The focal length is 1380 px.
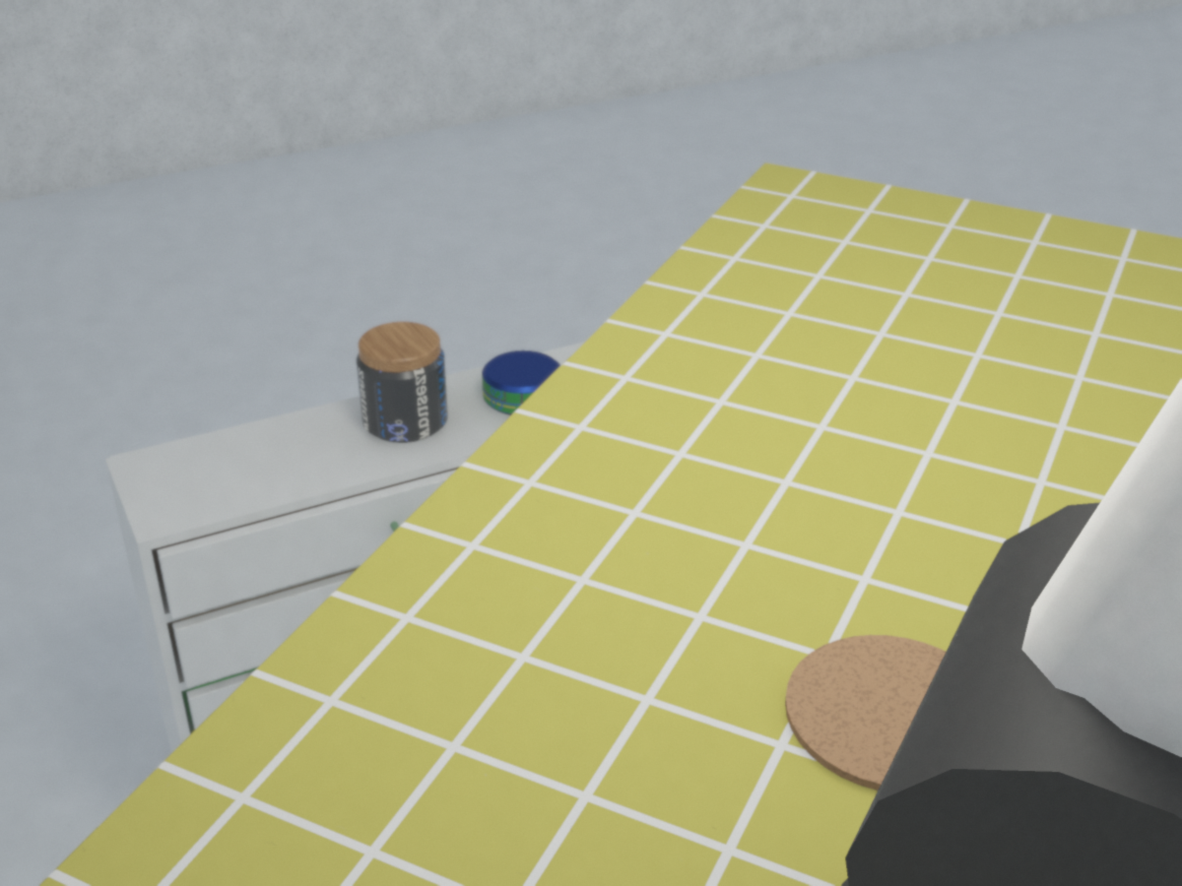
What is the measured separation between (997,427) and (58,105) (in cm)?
266.3

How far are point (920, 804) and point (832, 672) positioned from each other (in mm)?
256

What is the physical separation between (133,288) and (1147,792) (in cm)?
257.2

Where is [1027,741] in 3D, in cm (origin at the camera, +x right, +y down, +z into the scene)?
(9.8, 6.7, 31.0)

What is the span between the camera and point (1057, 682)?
32.3 centimetres

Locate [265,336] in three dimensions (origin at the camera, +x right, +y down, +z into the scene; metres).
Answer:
(-0.587, -0.193, 2.485)

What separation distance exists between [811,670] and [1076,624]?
26.4 centimetres

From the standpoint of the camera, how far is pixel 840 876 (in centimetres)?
49.4

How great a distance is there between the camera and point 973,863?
32.3 centimetres

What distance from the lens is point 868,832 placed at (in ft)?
1.098

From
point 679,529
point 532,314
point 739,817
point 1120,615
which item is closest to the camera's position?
point 1120,615

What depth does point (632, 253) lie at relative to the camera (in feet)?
9.131

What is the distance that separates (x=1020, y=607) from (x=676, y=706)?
0.751 ft

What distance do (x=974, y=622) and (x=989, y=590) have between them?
16mm

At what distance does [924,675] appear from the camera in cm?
57.6

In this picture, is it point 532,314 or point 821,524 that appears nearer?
point 821,524

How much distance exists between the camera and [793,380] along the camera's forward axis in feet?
2.575

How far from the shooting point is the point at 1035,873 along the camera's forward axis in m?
0.315

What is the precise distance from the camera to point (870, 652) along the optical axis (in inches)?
23.14

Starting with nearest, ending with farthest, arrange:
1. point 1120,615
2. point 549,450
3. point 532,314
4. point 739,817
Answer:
point 1120,615 → point 739,817 → point 549,450 → point 532,314

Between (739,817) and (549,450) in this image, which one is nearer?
(739,817)

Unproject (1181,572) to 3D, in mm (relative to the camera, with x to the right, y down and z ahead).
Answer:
(124, 27, 289)

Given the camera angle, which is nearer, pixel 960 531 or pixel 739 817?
pixel 739 817
